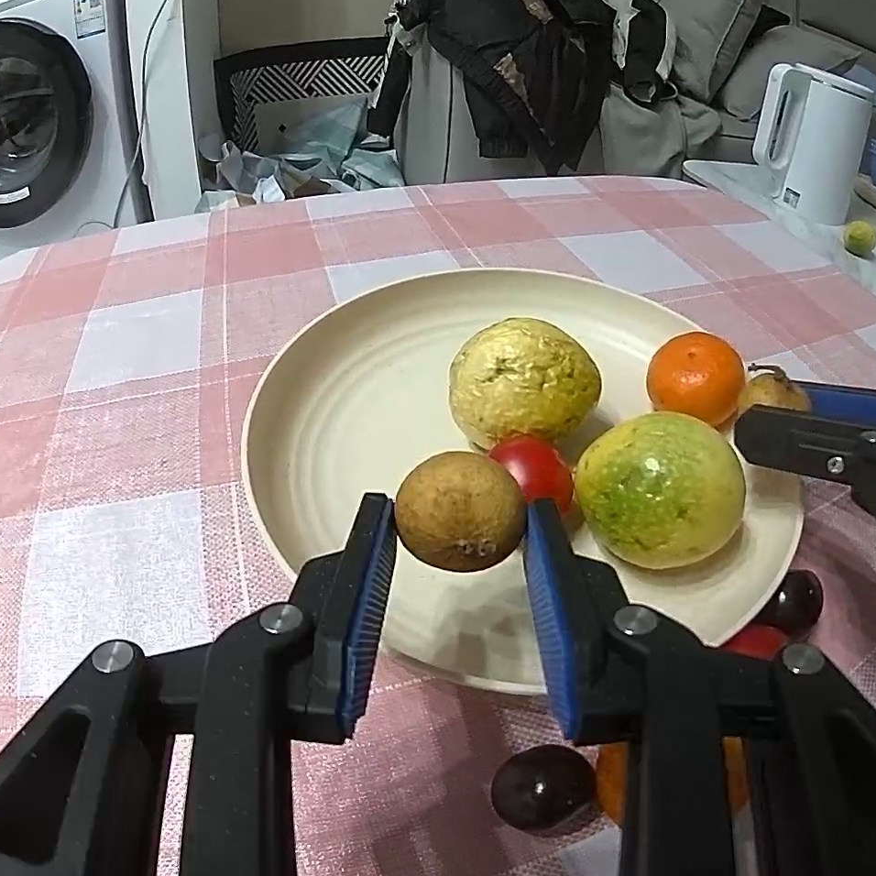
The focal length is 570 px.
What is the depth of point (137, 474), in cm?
19.5
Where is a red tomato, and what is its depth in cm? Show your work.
Position in the image: (531, 463)
Opposite edges: (511, 438), (569, 508)
Size in pixels = sqrt((569 - 511)^2 + (508 - 438)^2) = 91 px
Actual size: about 2.8 cm
Distance = focal length * actual size / size in pixels = 570 * 2.8 / 91 = 17.5 cm
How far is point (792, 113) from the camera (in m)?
0.651
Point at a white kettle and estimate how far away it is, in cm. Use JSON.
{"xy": [817, 115], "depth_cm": 62.5}
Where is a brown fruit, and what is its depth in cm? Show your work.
Position in the image: (461, 509)
Opposite edges: (395, 511), (524, 511)
Size in pixels = 524 - 395 = 129 px
Actual size: about 2.7 cm
Distance = focal length * actual size / size in pixels = 570 * 2.7 / 129 = 11.9 cm
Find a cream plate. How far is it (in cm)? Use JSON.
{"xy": [348, 409], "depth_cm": 22.1}
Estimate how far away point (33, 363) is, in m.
0.244
